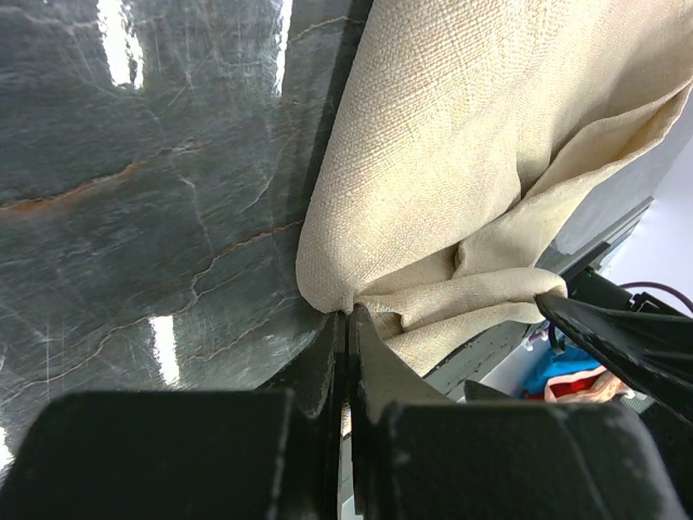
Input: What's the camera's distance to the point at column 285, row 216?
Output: 11.8 centimeters
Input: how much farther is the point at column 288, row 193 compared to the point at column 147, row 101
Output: 3.7 centimeters
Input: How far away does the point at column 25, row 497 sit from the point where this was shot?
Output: 3.0 centimeters
